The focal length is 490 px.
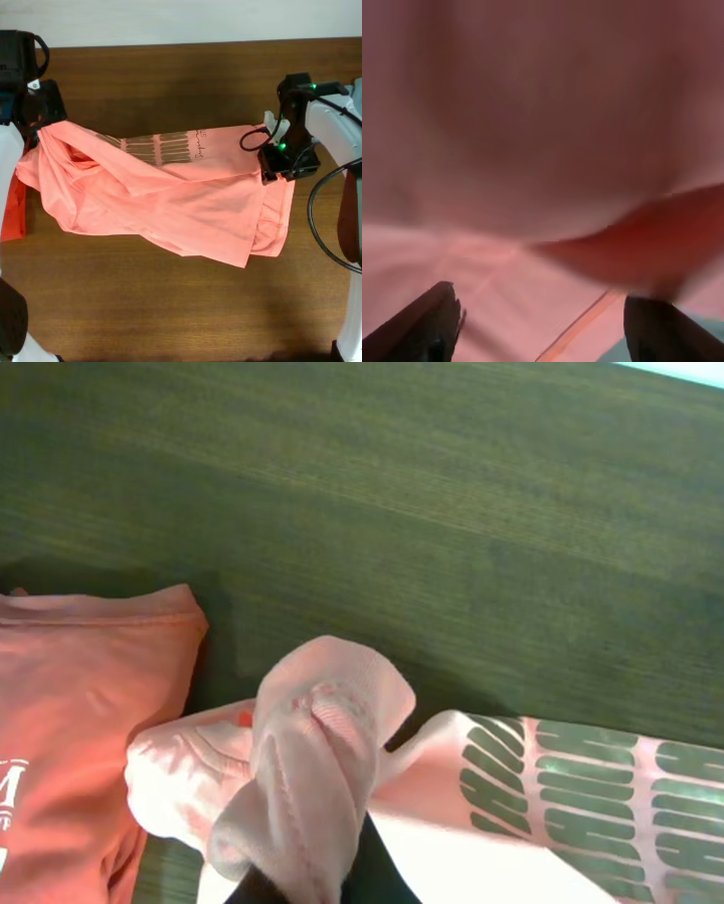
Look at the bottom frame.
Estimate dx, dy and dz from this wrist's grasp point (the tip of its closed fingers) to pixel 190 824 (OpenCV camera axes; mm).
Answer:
(-79, 64, 147)

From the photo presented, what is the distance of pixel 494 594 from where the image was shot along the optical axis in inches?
12.82

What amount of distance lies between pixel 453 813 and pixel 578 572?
0.179 meters

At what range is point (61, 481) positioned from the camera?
312mm

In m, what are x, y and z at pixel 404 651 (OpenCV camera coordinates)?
(0.027, 0.012, 0.315)

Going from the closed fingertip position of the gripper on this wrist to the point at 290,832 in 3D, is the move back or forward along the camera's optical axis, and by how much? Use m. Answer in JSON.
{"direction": "back", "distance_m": 0.024}

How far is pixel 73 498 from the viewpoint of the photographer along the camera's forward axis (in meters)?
0.311

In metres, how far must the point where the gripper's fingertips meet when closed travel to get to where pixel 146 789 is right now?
0.183

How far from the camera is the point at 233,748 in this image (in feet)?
0.795

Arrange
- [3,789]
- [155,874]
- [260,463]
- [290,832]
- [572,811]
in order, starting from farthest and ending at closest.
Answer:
[260,463] → [572,811] → [155,874] → [3,789] → [290,832]

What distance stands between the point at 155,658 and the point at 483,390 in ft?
0.934

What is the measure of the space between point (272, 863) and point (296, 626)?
9.96 inches

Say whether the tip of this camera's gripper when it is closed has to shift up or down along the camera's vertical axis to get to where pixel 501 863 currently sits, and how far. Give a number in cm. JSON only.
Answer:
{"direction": "down", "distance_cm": 8.9}

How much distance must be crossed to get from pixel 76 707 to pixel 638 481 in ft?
1.257

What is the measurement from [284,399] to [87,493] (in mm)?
148

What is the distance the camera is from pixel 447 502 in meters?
0.333

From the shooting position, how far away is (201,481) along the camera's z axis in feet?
1.052

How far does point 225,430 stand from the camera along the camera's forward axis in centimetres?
32.8

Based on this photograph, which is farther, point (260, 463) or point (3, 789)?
point (260, 463)

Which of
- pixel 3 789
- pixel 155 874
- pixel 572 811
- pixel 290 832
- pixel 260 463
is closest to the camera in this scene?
pixel 290 832

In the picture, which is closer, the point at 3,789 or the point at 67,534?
the point at 3,789

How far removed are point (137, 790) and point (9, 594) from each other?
16.3 centimetres

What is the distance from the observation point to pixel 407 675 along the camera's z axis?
1.024 ft

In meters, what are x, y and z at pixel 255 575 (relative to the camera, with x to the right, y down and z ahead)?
(-0.069, -0.038, 0.314)

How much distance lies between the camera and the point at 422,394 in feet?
1.129

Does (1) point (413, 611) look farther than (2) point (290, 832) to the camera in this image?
Yes

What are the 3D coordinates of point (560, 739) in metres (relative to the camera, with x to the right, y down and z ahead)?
(0.123, 0.066, 0.313)
